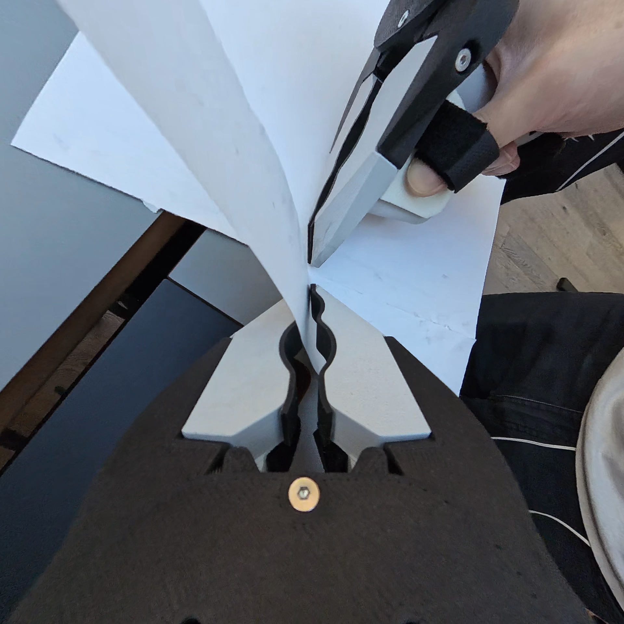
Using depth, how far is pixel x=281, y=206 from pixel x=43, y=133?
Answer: They're about 4.8 inches apart.
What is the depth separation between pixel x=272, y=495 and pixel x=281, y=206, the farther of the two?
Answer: It's 1.9 inches deeper.
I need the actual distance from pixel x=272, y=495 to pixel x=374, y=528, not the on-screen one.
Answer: I get 0.8 inches.
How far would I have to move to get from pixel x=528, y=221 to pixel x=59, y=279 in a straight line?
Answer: 82.9 inches
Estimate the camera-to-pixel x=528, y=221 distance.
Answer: Approximately 62.1 inches.
